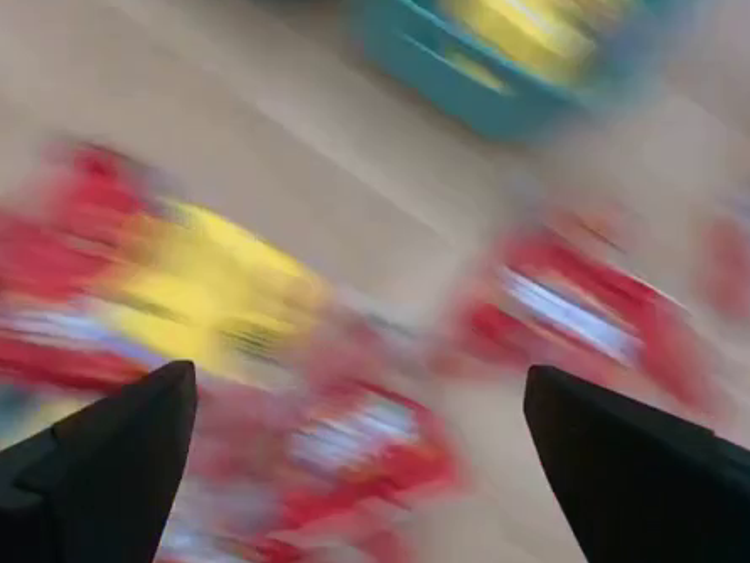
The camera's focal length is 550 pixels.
- jaw tips to the teal bin located at <408, 37> forward along the approach axis: 18.0 cm
- the teal bin located at <408, 37> left/right from fingers: 3.4 cm to the right
- wrist-cam vertical offset from the gripper axis to the teal bin located at <408, 37>: 7.5 cm up
